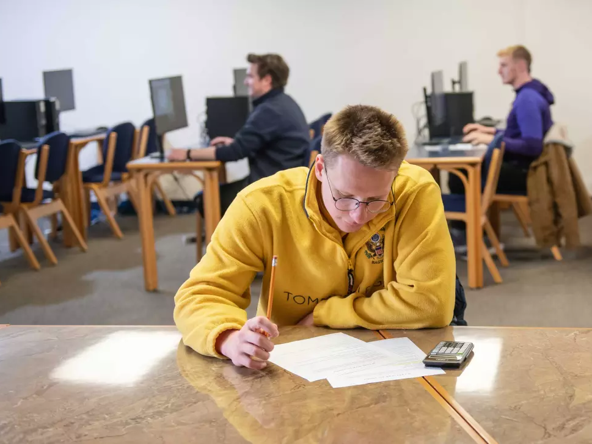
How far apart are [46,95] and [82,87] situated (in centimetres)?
46

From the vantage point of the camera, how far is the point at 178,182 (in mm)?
6631

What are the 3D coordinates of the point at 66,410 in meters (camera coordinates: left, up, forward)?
(0.36, -0.29, 1.13)

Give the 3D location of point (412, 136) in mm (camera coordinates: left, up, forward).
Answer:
(-1018, 746, 6338)

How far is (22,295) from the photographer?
4.02 m

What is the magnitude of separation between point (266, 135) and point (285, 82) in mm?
360

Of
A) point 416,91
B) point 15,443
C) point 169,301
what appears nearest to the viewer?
point 15,443

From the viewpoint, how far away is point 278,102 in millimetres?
4116

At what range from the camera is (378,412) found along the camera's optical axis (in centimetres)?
108

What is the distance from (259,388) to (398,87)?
535cm

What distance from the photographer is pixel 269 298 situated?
1.45 m

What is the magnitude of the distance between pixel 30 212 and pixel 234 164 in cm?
226

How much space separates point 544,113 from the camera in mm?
4438

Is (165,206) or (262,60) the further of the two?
(165,206)

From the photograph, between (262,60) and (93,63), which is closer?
(262,60)

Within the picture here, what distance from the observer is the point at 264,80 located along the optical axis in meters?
4.15

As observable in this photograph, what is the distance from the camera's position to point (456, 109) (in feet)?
17.8

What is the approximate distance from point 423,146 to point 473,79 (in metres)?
1.85

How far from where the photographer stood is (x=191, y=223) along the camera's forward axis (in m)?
6.02

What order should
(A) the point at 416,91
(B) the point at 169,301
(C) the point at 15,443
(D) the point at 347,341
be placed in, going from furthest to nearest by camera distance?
1. (A) the point at 416,91
2. (B) the point at 169,301
3. (D) the point at 347,341
4. (C) the point at 15,443

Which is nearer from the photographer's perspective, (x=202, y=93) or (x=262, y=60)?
(x=262, y=60)

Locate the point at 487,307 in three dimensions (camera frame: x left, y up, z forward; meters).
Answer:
(-0.94, -0.42, 3.56)

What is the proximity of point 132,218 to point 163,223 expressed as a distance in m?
0.42
